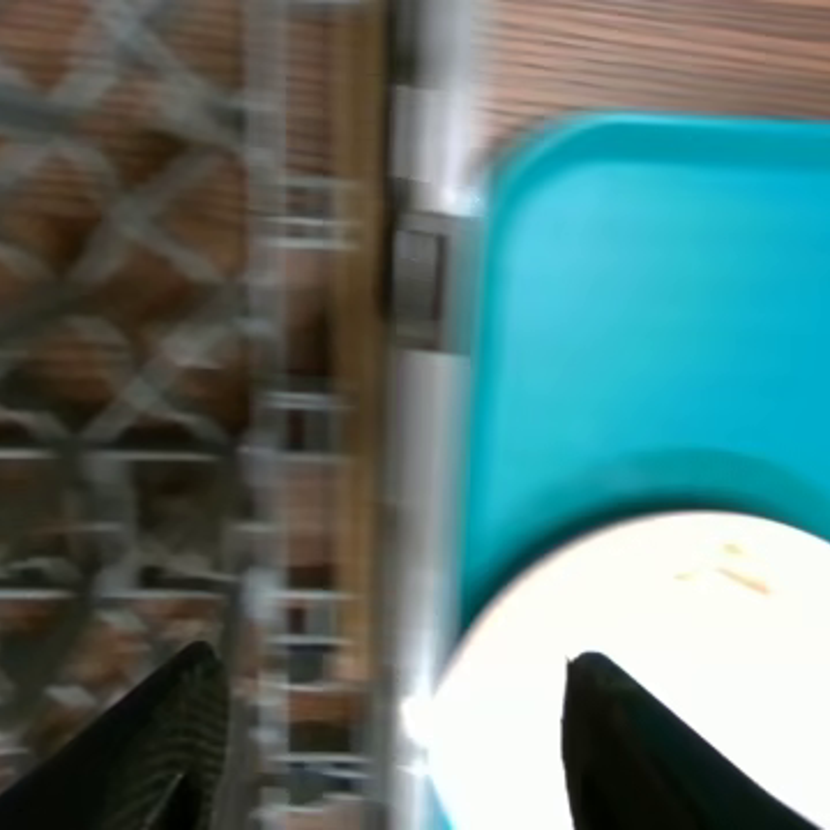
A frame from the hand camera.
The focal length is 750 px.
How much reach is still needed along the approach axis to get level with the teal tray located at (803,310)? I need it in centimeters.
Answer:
The teal tray located at (803,310) is 19.0cm ahead.
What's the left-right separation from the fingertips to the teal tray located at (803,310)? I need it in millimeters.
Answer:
For the teal tray located at (803,310): 147mm right.
